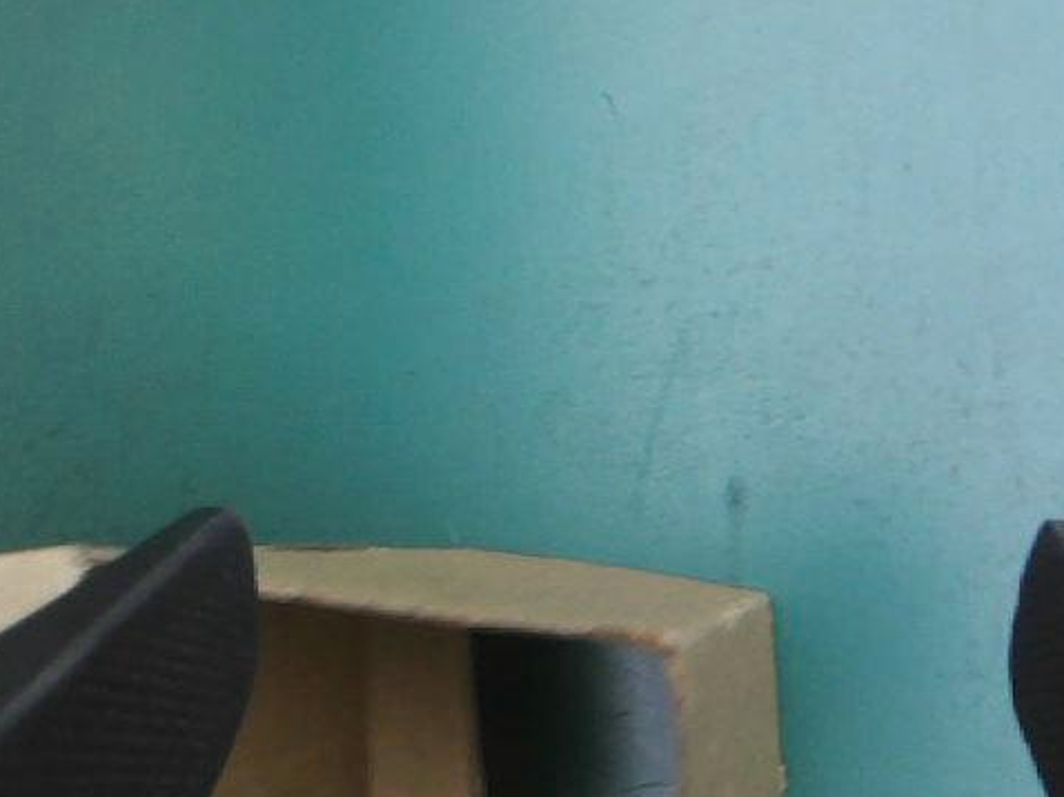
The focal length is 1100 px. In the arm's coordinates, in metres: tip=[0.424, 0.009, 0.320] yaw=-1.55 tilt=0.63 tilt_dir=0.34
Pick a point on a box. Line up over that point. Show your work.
Box: pixel (584, 691)
Spot straight below the gripper: (787, 579)
Error right in the picture ≈ -0.064 m
Error up in the picture ≈ -0.035 m
Picture right, in the arm's axes = (cos(yaw), sin(yaw)) = (cos(-1.55), sin(-1.55)) = (0.021, -1.000)
Picture up, in the arm's axes = (-sin(yaw), cos(yaw)) = (1.000, 0.021)
Move = error right × picture right + error up × picture up = -0.064 × (0.021, -1.000) + (-0.035) × (1.000, 0.021) = (-0.036, 0.063) m
Goal = tip + move = (0.424, 0.009) + (-0.036, 0.063) = (0.388, 0.072) m
Distance to move = √((-0.036)² + 0.063²) = 0.073 m
Lined up already (within 0.02 m)? 0.073 ≥ 0.02, so no
